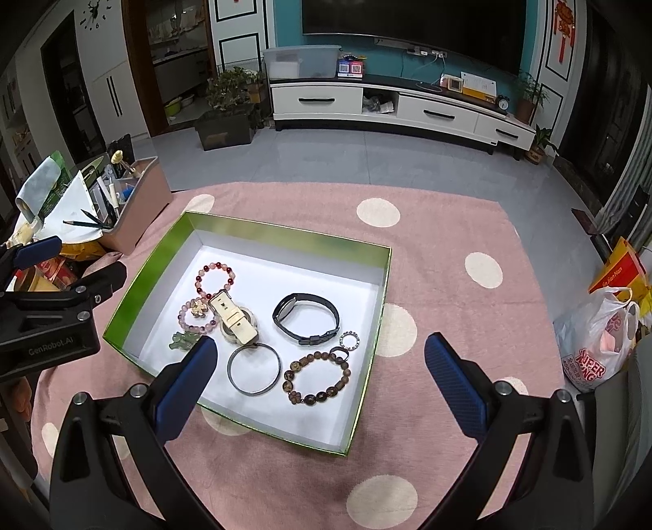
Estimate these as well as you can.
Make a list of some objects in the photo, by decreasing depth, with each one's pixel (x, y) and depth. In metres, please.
white TV cabinet: [419, 110]; 1.369 m
potted plant: [234, 119]; 1.365 m
green box: [269, 262]; 0.340 m
pink beaded bracelet: [198, 308]; 0.287 m
black wristband: [286, 305]; 0.283 m
brown beaded bracelet: [339, 355]; 0.263 m
beige watch: [221, 304]; 0.238 m

